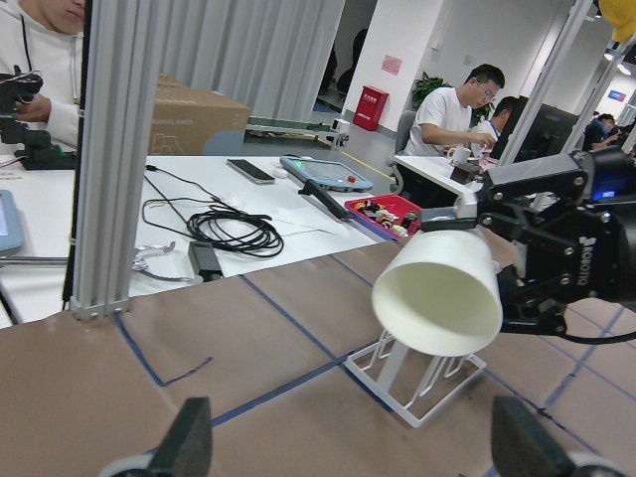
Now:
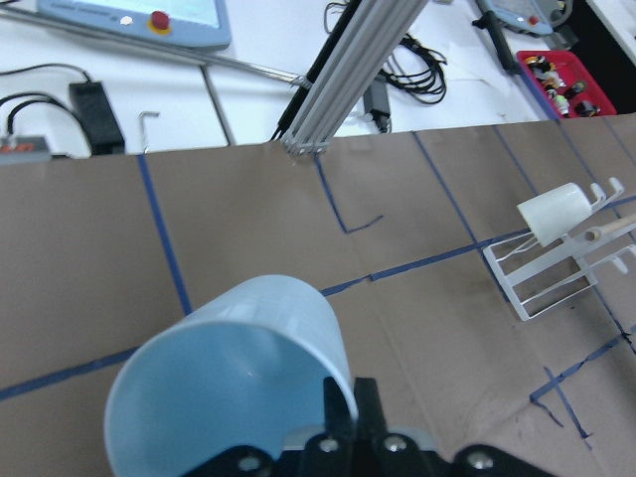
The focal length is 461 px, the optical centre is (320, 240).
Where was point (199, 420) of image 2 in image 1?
out of view
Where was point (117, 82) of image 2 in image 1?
out of view
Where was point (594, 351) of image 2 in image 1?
hidden
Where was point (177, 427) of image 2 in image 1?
out of view
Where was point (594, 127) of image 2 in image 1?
hidden
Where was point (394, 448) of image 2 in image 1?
on the gripper
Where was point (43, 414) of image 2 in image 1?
out of view
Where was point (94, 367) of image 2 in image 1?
out of view
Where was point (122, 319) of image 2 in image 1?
out of view
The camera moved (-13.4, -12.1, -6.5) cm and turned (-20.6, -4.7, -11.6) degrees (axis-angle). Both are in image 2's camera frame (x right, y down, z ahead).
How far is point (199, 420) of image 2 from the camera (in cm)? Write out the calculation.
Same point in image 1: out of view, so can't triangulate
Estimated depth ~ 17.8 cm
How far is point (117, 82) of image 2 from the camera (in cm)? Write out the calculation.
Same point in image 1: out of view, so can't triangulate
Estimated depth ~ 79.3 cm
